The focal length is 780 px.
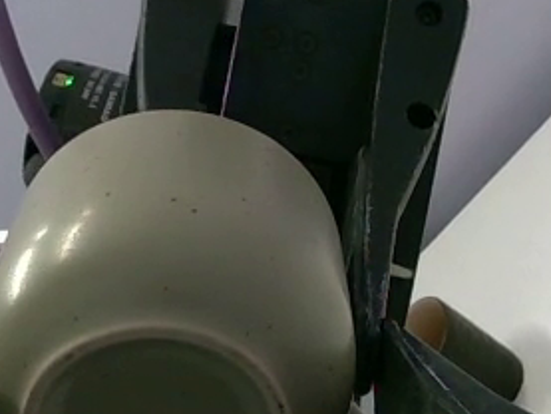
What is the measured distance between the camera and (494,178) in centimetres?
72.7

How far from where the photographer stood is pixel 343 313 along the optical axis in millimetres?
127

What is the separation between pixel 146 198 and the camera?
11.7 cm

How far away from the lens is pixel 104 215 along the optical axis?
0.115 m

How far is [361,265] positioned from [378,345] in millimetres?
19

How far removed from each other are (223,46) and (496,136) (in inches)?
22.89

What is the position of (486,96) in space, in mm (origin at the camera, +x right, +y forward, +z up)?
(188, 726, 99)

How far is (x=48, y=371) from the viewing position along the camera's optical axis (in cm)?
10.7

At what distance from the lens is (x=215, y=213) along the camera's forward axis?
0.385 feet

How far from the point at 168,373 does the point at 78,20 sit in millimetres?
619

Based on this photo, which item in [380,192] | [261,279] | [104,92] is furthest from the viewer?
[104,92]

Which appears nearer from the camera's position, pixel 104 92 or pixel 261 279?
pixel 261 279

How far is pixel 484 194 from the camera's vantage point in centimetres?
72.7

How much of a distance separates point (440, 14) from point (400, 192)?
0.194ft

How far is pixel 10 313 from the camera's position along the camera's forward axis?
111 mm

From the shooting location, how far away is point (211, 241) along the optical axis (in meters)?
0.113

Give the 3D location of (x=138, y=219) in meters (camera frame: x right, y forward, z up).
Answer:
(-0.020, 0.114, -0.002)

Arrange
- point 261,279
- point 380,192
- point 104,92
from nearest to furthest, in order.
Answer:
point 261,279, point 380,192, point 104,92

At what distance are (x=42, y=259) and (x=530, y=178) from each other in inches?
24.24

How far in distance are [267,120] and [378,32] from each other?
0.037 meters

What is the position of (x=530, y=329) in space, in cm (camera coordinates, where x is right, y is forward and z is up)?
(18.5, 58.1, -9.0)

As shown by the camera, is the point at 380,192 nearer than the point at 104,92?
Yes
